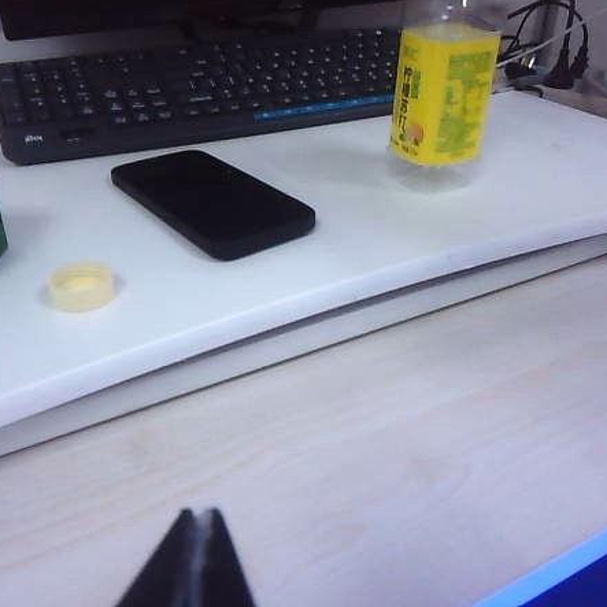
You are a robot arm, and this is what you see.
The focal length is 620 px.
TCP lateral offset to the bottle at pixel column 452, row 10	12 cm to the right
the bottle at pixel column 452, row 10 vertical offset from gripper line, gripper frame	4 cm up
end effector to the bottle at pixel column 452, row 10 axial	37 cm
